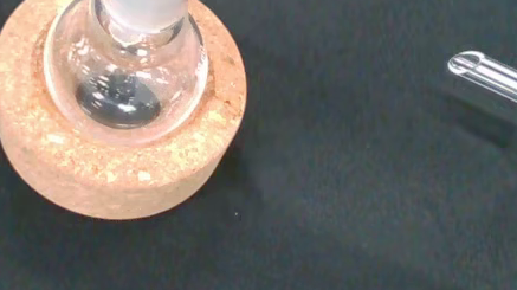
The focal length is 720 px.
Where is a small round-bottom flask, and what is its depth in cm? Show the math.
Position in the image: (124, 51)
Endpoints: (68, 5), (206, 55)
Apparent size = √((206 − 68)² + (55 − 5)²) = 147 px
Physical size ≈ 4.3 cm
Depth = focal length × physical size / apparent size = 720 × 4.3 / 147 = 21.1 cm
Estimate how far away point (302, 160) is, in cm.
26.0
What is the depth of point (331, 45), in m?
0.287
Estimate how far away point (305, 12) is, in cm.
29.2
